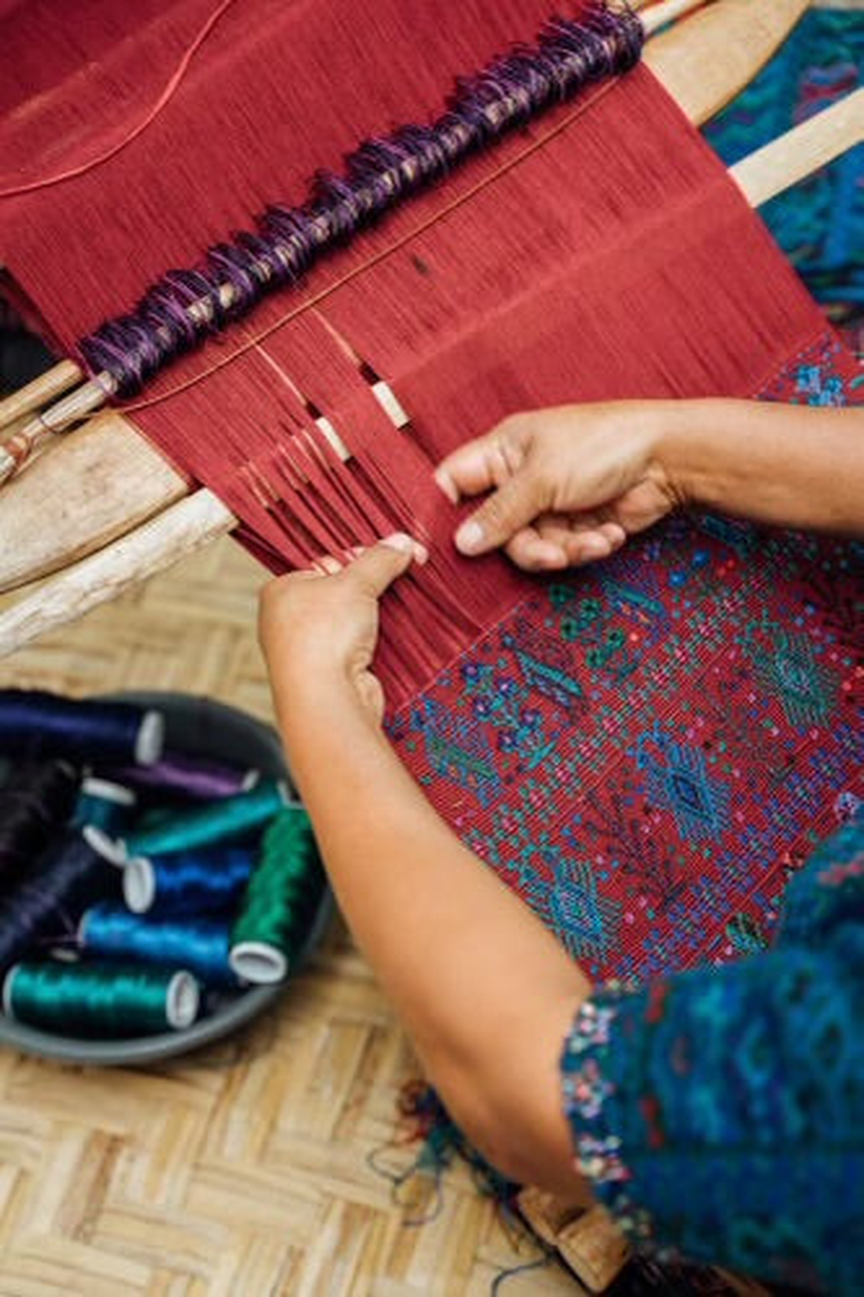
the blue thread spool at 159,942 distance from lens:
106.8 centimetres.
